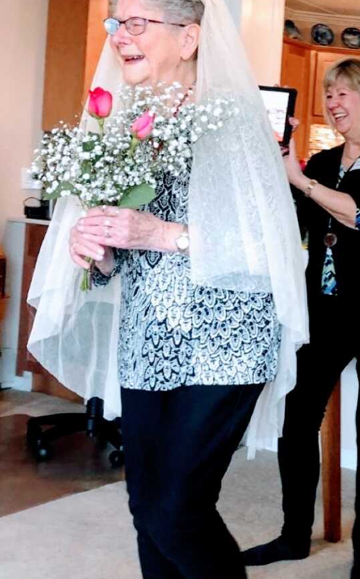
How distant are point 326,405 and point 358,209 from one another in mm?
585

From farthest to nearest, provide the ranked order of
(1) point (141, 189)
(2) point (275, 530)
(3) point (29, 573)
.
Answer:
(2) point (275, 530) → (3) point (29, 573) → (1) point (141, 189)

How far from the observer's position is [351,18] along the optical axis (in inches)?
274

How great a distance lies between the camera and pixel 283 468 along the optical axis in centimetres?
264

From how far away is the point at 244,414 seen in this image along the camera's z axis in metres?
1.57

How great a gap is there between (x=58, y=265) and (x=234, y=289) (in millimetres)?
403

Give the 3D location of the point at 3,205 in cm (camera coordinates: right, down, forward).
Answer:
(-97, -46, 498)

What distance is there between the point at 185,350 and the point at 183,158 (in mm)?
325

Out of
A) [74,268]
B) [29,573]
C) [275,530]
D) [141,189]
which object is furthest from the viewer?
[275,530]

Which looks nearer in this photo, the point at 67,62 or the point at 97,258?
the point at 97,258

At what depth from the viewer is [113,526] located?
9.48ft

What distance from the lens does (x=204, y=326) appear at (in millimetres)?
1549

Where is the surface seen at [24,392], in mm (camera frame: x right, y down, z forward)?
(-824, 546, 4830)

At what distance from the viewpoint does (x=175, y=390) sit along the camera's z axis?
5.18ft

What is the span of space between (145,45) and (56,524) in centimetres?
181

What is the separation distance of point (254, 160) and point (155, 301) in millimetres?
297

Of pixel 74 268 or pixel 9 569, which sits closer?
pixel 74 268

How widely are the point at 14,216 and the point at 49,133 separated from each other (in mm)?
3272

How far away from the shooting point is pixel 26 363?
4.76 metres

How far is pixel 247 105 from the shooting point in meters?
1.59

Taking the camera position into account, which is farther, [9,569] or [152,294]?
[9,569]

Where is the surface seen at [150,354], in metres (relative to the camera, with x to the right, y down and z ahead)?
(-0.05, 0.11, 1.57)

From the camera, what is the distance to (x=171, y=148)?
1.49 m
